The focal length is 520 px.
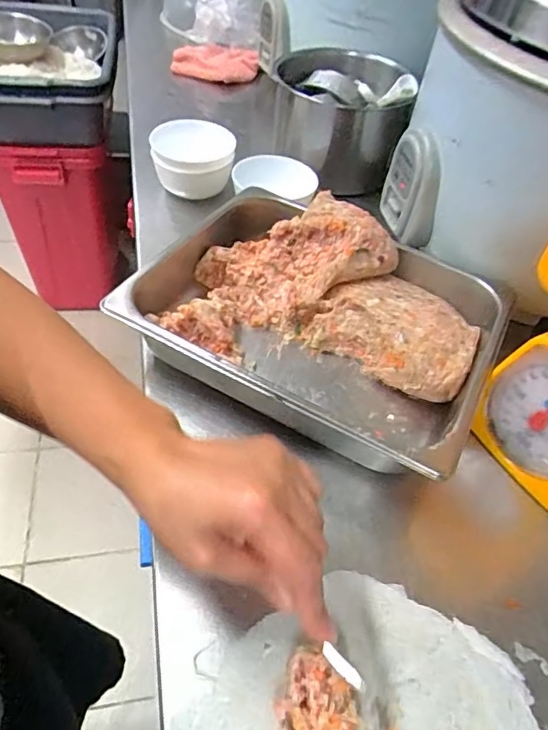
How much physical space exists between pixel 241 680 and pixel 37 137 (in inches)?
52.72

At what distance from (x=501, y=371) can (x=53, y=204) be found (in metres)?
1.314

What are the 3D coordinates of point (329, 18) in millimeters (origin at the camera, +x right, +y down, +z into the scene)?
(83, -520, 784)

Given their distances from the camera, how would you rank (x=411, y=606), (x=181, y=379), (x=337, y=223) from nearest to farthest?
(x=411, y=606) → (x=181, y=379) → (x=337, y=223)

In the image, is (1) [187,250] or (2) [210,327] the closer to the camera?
(2) [210,327]

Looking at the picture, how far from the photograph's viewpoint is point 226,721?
316 millimetres

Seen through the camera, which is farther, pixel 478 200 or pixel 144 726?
pixel 144 726

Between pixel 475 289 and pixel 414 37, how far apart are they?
0.442 metres

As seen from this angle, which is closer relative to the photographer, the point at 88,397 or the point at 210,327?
the point at 88,397

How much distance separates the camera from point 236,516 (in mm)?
265

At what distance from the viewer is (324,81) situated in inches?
28.59

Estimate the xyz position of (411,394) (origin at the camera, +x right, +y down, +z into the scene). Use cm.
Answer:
(13.0, 2.8, 49.2)

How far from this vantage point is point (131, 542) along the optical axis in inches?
49.28

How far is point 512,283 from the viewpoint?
1.799 feet

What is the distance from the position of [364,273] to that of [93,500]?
1.053 m

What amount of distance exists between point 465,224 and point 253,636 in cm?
43.8

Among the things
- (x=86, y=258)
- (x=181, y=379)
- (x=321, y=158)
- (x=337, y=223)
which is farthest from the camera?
(x=86, y=258)

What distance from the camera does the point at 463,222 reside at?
0.545m

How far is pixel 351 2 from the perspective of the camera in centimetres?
73.6

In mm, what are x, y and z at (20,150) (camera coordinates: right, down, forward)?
(-620, -526, 1279)

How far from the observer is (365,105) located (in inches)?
25.28

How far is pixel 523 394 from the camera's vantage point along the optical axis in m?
0.438

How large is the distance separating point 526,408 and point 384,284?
7.17 inches
